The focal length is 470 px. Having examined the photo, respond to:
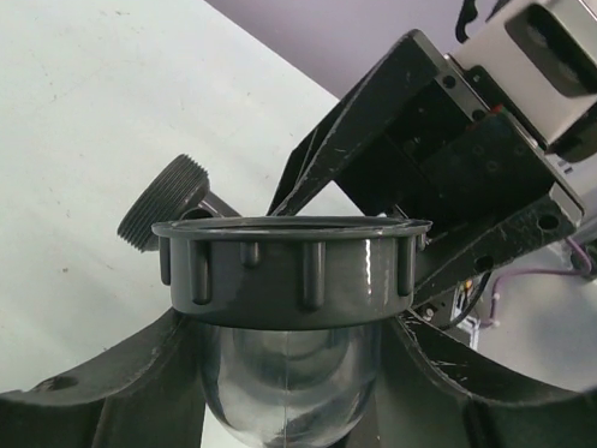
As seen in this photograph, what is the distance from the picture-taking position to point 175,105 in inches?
22.87

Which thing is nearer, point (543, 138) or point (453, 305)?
point (543, 138)

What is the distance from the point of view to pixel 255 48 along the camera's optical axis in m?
0.755

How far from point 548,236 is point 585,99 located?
0.187 feet

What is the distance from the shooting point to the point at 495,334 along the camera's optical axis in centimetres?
61.0

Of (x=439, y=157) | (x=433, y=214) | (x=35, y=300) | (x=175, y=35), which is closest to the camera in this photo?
(x=439, y=157)

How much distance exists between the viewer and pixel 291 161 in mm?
274

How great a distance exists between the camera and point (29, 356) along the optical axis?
0.343 m

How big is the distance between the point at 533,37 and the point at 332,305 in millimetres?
151

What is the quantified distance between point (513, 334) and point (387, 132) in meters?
0.502

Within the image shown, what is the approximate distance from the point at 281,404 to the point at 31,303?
1.075ft

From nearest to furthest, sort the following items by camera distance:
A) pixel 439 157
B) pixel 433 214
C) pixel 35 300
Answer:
pixel 439 157, pixel 433 214, pixel 35 300

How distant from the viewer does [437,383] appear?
0.073m

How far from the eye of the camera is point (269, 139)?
631 millimetres

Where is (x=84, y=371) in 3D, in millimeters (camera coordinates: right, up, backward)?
(-37, -26, -81)

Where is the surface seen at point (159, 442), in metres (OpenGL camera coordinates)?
(-0.023, -0.036, -0.077)

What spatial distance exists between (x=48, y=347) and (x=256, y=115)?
0.404 meters

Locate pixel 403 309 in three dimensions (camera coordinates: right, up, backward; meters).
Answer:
(0.026, -0.021, -0.115)

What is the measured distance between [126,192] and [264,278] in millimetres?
407

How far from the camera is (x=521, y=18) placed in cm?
18.3

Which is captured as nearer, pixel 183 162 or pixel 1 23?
pixel 183 162

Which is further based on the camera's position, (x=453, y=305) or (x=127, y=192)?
(x=453, y=305)

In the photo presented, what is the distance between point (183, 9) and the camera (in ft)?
2.360
